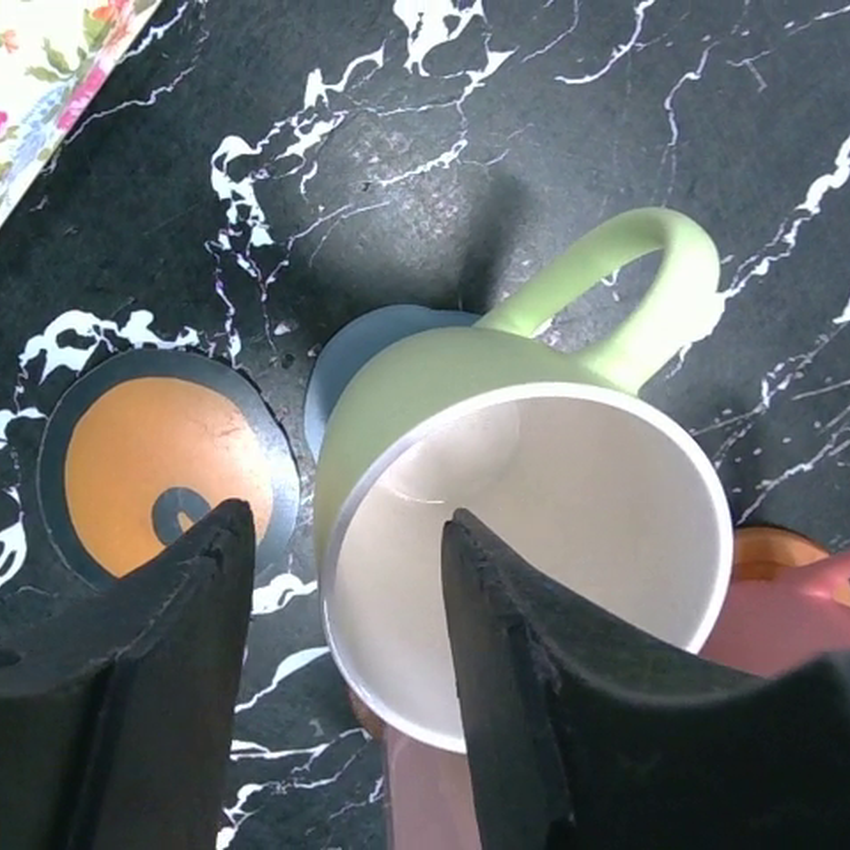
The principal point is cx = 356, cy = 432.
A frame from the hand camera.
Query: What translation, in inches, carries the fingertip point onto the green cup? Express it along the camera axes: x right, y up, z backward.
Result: 1.7, 0.8, -3.0
